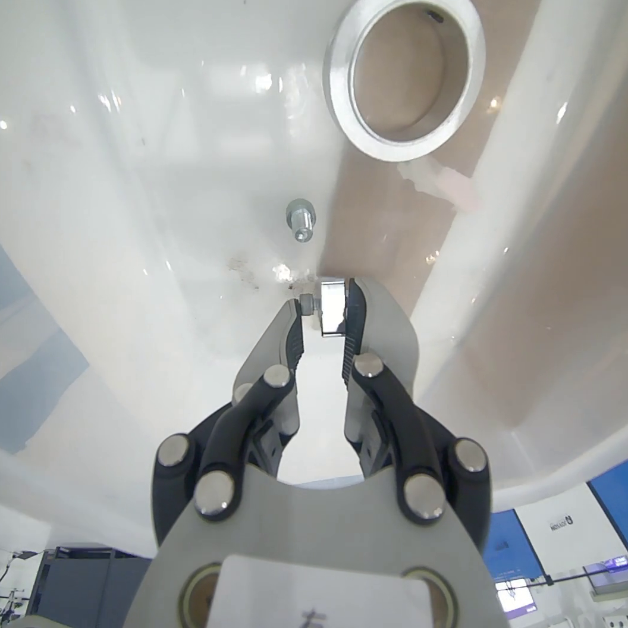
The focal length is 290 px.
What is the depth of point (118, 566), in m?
2.912
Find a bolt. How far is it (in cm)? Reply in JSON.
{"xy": [300, 212], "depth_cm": 12.4}
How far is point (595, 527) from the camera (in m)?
2.385
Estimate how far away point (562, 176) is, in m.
0.128
